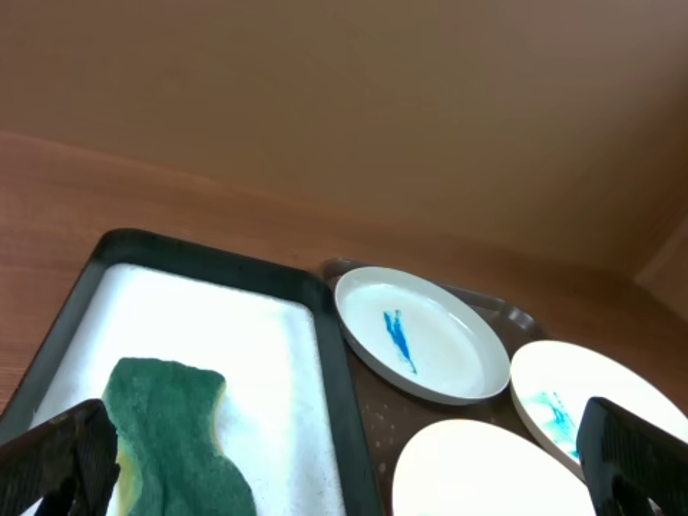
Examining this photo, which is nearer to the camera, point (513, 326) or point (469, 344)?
point (469, 344)

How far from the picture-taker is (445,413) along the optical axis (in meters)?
0.389

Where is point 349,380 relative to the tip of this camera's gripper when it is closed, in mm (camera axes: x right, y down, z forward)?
(4, 52, 231)

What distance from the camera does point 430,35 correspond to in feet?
1.908

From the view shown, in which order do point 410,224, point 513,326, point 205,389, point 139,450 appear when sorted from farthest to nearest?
1. point 410,224
2. point 513,326
3. point 205,389
4. point 139,450

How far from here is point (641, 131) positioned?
0.766 metres

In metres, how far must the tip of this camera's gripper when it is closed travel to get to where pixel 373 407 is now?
0.278

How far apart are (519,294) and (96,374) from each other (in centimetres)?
56.4

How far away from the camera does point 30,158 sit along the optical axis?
0.480 meters

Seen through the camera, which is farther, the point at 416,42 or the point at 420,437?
the point at 416,42

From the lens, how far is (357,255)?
581 millimetres

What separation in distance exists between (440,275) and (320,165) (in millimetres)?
223

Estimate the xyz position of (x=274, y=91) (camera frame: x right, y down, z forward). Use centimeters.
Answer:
(-8.5, -20.4, 57.0)

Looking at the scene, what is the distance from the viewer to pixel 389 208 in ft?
2.360

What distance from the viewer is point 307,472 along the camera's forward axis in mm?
287

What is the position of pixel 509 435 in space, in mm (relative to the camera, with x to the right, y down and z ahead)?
(132, 141, 366)

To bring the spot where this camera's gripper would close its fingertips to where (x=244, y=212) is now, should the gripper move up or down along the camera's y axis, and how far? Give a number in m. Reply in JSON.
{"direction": "up", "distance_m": 0.088}

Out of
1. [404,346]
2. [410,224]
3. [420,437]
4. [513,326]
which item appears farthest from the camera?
[410,224]

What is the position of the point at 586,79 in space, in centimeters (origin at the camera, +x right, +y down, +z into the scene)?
(36.0, -26.4, 68.1)

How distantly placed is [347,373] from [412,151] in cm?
42.5

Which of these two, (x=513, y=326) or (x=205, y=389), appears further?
(x=513, y=326)

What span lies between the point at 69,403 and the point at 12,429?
33mm

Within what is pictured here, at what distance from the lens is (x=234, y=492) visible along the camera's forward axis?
232mm

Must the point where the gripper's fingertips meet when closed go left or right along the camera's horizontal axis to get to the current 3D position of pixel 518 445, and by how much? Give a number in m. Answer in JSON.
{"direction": "right", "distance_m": 0.139}

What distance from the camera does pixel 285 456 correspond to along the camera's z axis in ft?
0.954

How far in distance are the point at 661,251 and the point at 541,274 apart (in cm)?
36.6
